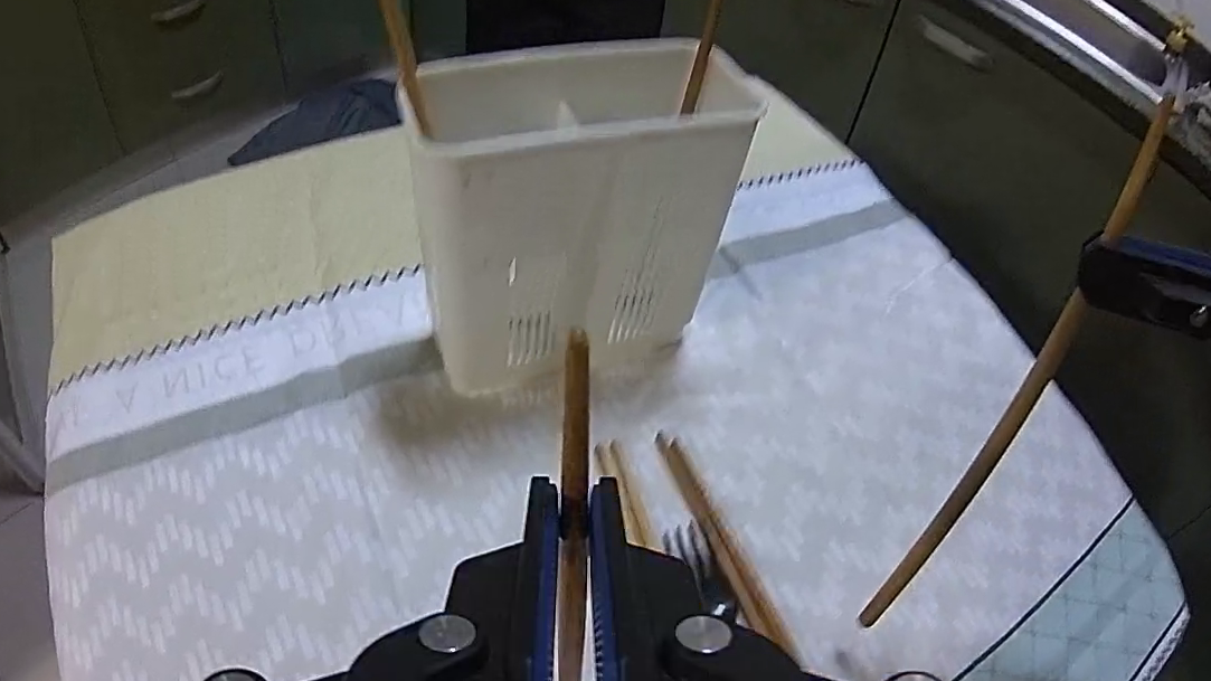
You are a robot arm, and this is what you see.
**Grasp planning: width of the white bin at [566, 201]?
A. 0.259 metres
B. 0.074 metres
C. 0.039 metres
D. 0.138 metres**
D

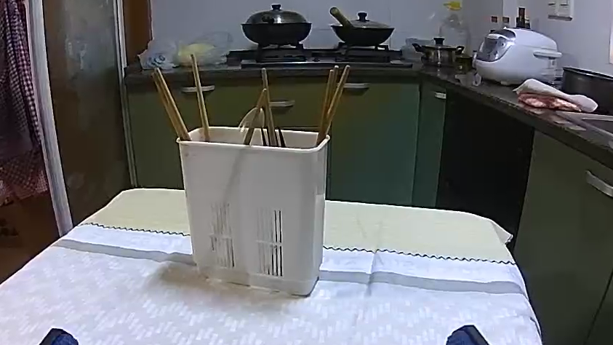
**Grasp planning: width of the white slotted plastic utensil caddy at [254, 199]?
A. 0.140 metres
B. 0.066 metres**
A

